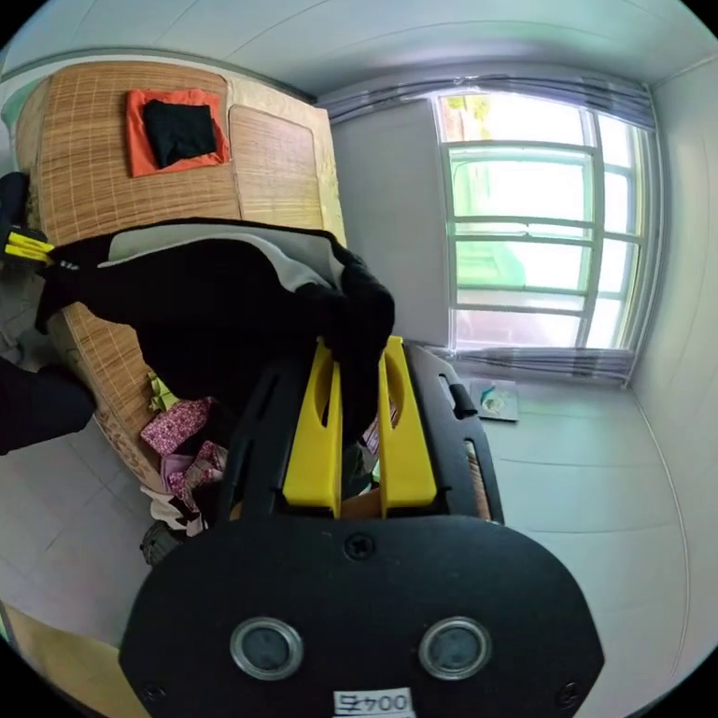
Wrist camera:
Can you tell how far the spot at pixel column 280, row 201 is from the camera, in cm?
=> 117.3
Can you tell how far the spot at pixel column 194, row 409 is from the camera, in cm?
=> 85.6
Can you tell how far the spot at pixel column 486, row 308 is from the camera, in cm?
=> 240.7
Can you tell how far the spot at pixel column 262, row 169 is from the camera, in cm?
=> 101.3
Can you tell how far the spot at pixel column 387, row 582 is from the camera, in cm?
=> 4.0
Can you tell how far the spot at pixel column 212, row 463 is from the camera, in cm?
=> 80.7
